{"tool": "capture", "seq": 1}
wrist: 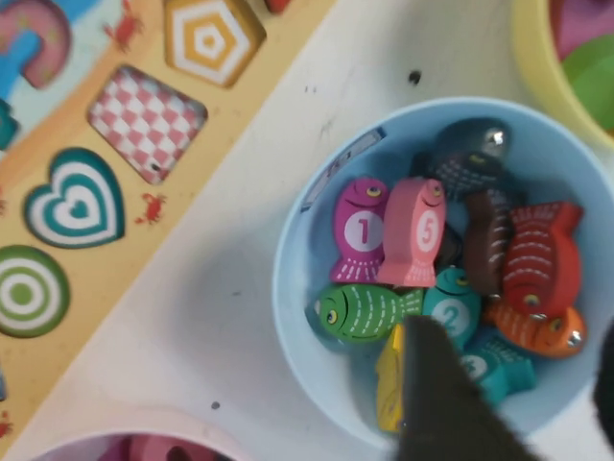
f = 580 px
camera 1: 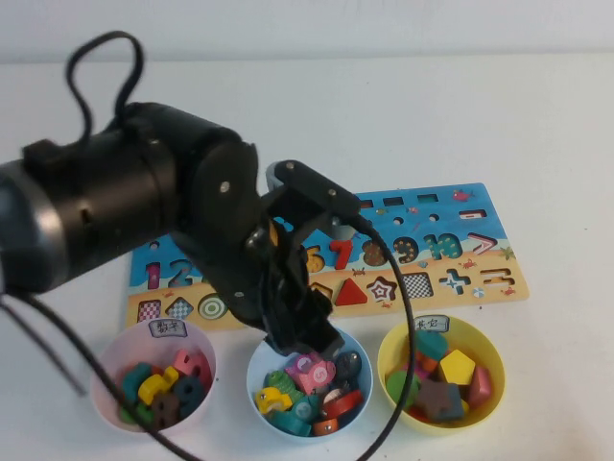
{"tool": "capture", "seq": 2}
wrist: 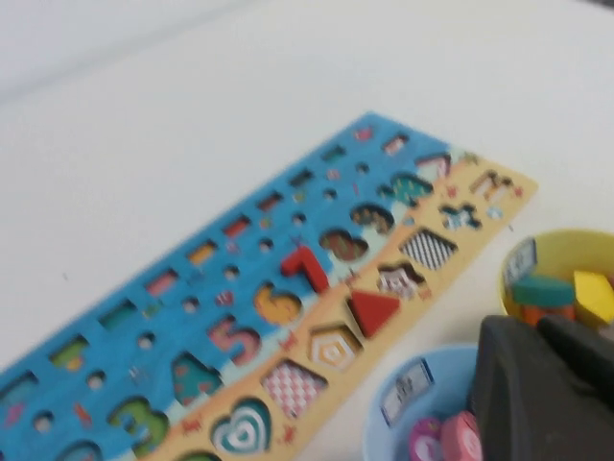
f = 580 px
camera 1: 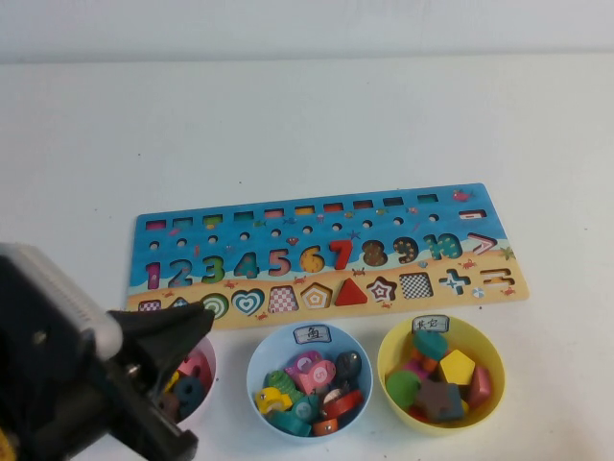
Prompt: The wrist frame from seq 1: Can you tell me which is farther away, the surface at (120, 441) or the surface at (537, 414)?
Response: Probably the surface at (120, 441).

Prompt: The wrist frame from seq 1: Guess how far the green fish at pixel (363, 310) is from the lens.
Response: Roughly 20.7 centimeters from the viewpoint.

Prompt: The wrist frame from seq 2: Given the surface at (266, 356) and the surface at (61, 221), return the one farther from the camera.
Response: I'd go with the surface at (61, 221).

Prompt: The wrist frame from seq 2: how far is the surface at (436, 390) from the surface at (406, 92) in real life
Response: That's roughly 37.2 centimeters.

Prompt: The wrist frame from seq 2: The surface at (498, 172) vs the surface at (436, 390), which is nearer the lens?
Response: Pretty sure it's the surface at (436, 390).

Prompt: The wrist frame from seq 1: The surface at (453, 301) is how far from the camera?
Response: Depth: 21.1 centimeters.

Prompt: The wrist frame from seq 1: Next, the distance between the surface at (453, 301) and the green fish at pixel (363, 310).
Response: approx 3.3 centimeters

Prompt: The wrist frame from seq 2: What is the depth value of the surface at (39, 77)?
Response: Its depth is about 67.4 centimeters.

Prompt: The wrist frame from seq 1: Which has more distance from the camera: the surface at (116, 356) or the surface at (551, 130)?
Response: The surface at (116, 356) is further.

